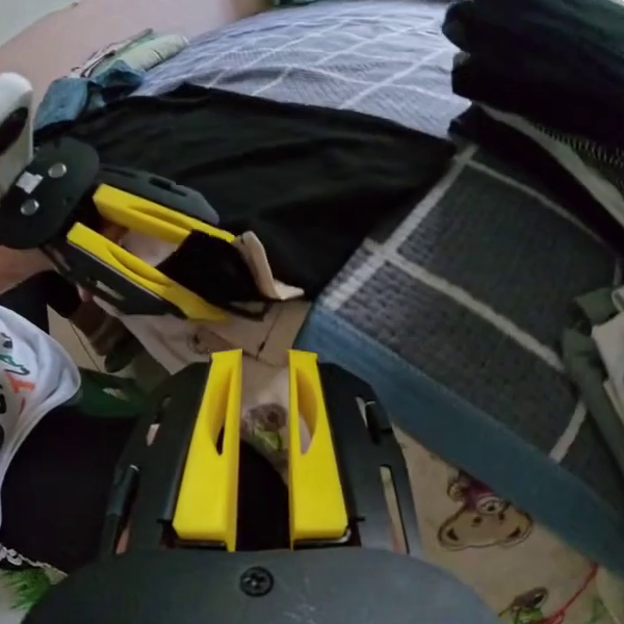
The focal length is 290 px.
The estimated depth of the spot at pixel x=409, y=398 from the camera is 0.185 m.
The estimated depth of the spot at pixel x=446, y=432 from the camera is 0.171 m.
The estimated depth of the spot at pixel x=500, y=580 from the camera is 0.123 m.
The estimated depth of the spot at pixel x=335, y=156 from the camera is 0.309 m.
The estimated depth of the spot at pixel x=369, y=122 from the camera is 0.334 m.
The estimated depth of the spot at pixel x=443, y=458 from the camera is 0.166 m.
